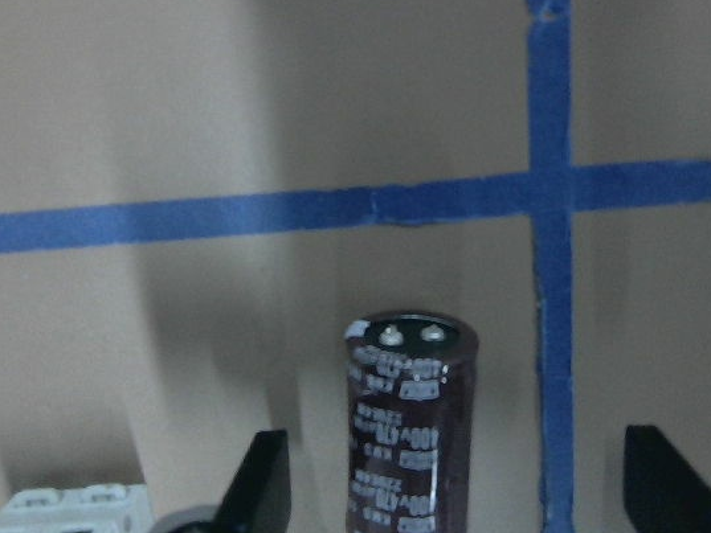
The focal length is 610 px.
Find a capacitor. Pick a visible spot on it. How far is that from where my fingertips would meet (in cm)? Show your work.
Where the fingertips would meet: at (452, 448), depth ~ 16.0 cm
Capacitor: at (411, 359), depth ~ 12.9 cm
Ahead = object depth - fingertip depth = 12.9 - 16.0 = -3.1 cm
Right of the fingertips ~ -1.1 cm
Down from the fingertips ~ -3.0 cm
Straight-line distance = sqrt(ahead**2 + right**2 + down**2) = sqrt((-3.1)**2 + (-1.1)**2 + (-3.0)**2) = 4.5 cm
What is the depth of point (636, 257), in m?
0.151
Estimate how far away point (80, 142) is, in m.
0.142
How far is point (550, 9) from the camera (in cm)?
13.7
